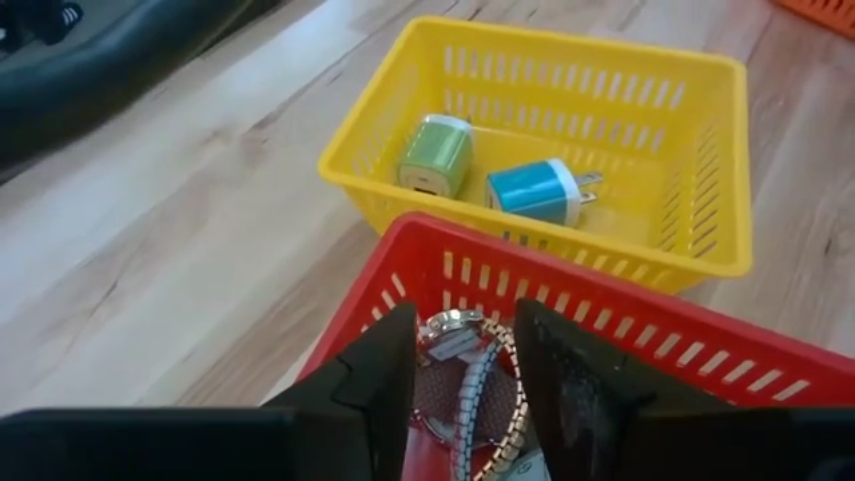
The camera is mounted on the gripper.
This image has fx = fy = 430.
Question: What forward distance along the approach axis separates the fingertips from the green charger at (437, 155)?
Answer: 10.7 cm

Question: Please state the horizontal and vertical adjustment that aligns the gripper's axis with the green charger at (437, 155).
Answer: left by 0.7 cm, up by 2.6 cm

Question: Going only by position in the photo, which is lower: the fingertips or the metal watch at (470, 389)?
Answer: the metal watch at (470, 389)

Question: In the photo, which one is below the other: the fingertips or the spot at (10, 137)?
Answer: the fingertips

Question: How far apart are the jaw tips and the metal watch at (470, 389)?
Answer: 3.9 cm

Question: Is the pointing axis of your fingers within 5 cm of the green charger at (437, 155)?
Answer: yes

